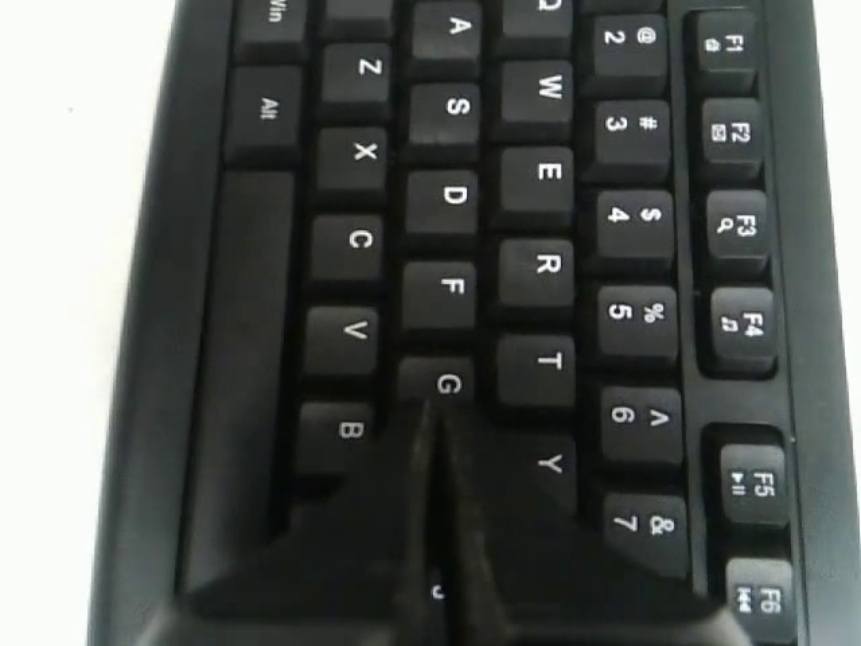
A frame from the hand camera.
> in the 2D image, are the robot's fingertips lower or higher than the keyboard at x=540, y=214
lower
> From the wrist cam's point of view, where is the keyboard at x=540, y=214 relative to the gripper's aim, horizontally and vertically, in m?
right: 0.020 m; up: 0.043 m
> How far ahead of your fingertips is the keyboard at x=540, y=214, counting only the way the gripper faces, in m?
0.025 m
